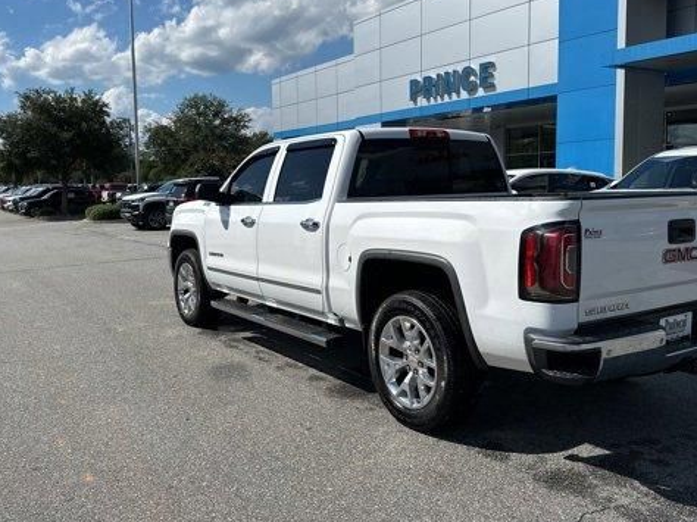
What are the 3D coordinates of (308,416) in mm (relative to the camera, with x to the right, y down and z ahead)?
(-284, 1091, 4740)

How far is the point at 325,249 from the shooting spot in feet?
16.4

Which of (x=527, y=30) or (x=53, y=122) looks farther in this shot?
(x=53, y=122)

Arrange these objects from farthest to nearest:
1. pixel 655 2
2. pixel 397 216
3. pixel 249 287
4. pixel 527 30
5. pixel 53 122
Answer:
pixel 53 122 → pixel 527 30 → pixel 655 2 → pixel 249 287 → pixel 397 216

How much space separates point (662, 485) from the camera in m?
3.65

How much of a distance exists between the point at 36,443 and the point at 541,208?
345 cm

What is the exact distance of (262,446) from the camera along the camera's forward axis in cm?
423

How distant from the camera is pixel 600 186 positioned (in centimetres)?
1280

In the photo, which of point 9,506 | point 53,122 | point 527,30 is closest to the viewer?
point 9,506

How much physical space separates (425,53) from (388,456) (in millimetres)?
22491

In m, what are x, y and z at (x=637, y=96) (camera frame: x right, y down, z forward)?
(7.15, -4.08, 16.49)

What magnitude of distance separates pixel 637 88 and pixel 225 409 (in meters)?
15.0

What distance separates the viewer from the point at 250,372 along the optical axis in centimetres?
582

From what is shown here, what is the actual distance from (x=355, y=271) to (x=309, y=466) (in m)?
1.39

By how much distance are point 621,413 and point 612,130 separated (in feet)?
45.5

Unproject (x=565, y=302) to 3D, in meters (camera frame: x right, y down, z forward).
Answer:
(1.12, 0.21, 3.48)

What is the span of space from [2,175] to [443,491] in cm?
4192

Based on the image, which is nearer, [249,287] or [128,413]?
[128,413]

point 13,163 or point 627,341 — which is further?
point 13,163

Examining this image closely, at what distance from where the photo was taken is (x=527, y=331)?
355 cm

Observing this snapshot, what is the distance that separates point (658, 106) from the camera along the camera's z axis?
16.9 metres

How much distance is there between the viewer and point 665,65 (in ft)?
51.9

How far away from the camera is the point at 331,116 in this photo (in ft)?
100
